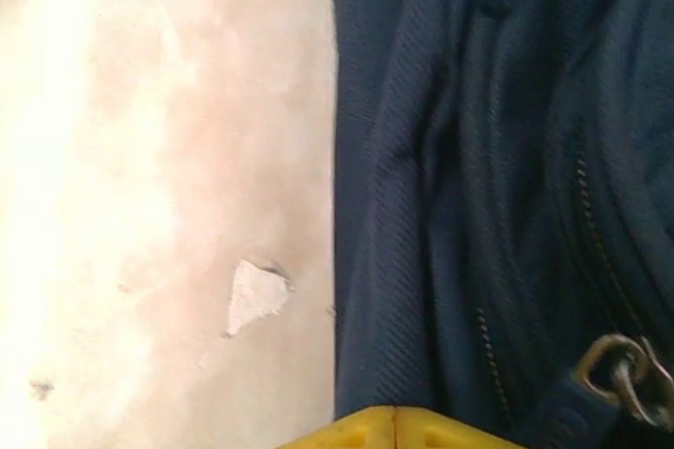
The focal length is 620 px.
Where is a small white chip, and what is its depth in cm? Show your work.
Location: (257, 294)
Endpoints: (231, 297), (283, 306)
Span in pixels = √((283 − 231)² + (306 − 297)²) = 53 px
Actual span ≈ 1.1 cm
Distance = focal length × actual span / span in pixels = 620 × 1.1 / 53 = 12.9 cm
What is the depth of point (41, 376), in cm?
12.3
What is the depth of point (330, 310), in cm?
13.3
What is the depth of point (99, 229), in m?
0.13
